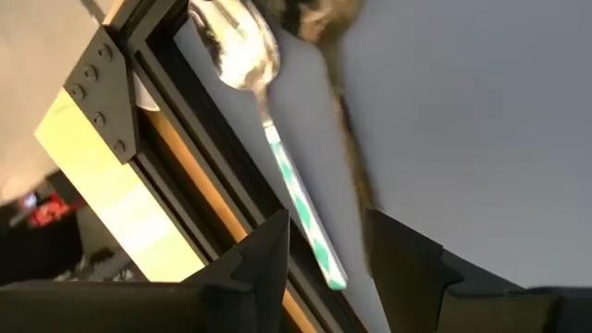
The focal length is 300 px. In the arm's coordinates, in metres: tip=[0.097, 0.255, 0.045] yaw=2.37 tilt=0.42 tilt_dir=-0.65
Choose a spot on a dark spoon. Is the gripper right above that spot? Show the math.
Dark spoon: at (353, 158)
Where the gripper would land: (359, 172)
Gap right in the image ≈ -0.003 m
Gap up in the image ≈ 0.007 m
Image right, in the arm's axes = (cos(yaw), sin(yaw)) = (cos(2.37), sin(2.37)) = (-0.717, 0.697)
Image up, in the arm's axes = (-sin(yaw), cos(yaw)) = (-0.697, -0.717)
Move = gap right * image right + gap up * image up = -0.003 * (-0.717, 0.697) + 0.007 * (-0.697, -0.717) = (-0.003, -0.007) m
New position = tip + move = (0.097, 0.255) + (-0.003, -0.007) = (0.094, 0.248) m
Distance to move = sqrt((-0.003)^2 + (-0.007)^2) = 0.008 m
Lined up (within 0.02 m)? 0.008 < 0.02, so yes
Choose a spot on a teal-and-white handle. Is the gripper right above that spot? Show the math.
Teal-and-white handle: at (277, 158)
Where the gripper would land: (359, 172)
Gap right in the image ≈ -0.042 m
Gap up in the image ≈ 0.004 m
Image right, in the arm's axes = (cos(yaw), sin(yaw)) = (cos(2.37), sin(2.37)) = (-0.717, 0.697)
Image up, in the arm's axes = (-sin(yaw), cos(yaw)) = (-0.697, -0.717)
Move = gap right * image right + gap up * image up = -0.042 * (-0.717, 0.697) + 0.004 * (-0.697, -0.717) = (0.027, -0.032) m
New position = tip + move = (0.097, 0.255) + (0.027, -0.032) = (0.124, 0.223) m
Distance to move = sqrt(0.027^2 + (-0.032)^2) = 0.042 m
Lined up (within 0.02 m)? 0.042 >= 0.02, so no
